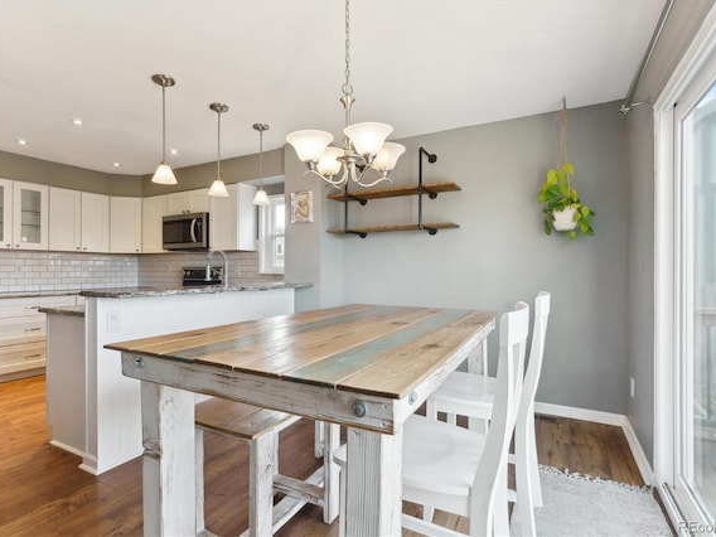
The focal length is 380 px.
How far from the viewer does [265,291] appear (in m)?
3.29

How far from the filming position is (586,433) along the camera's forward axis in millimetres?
2655

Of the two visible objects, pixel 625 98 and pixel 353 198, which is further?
pixel 353 198

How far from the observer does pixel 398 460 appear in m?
0.93

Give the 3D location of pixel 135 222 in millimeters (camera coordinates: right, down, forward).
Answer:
(-2967, -614, 5023)

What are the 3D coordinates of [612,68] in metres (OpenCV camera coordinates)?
(1.57, -1.24, 2.35)

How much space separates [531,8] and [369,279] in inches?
96.6

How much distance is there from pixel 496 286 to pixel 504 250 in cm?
31

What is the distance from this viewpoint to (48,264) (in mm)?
4577

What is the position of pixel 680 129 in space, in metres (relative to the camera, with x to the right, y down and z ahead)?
(1.57, -0.68, 1.86)

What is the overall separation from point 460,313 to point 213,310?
179 centimetres

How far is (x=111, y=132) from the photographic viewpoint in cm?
349

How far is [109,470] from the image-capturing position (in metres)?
2.16

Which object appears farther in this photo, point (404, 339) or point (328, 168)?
point (328, 168)

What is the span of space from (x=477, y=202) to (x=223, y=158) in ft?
9.37

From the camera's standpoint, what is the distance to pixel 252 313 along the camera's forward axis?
3.17m

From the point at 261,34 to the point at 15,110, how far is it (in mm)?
2403

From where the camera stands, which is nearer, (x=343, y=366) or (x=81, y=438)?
(x=343, y=366)

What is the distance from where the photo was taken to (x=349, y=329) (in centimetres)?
165

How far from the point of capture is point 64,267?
15.5 feet

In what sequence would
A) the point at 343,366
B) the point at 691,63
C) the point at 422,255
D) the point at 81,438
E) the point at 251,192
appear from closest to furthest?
the point at 343,366 < the point at 691,63 < the point at 81,438 < the point at 422,255 < the point at 251,192

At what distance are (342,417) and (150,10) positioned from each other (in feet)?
6.93

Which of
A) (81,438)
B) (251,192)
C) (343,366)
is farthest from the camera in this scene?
(251,192)
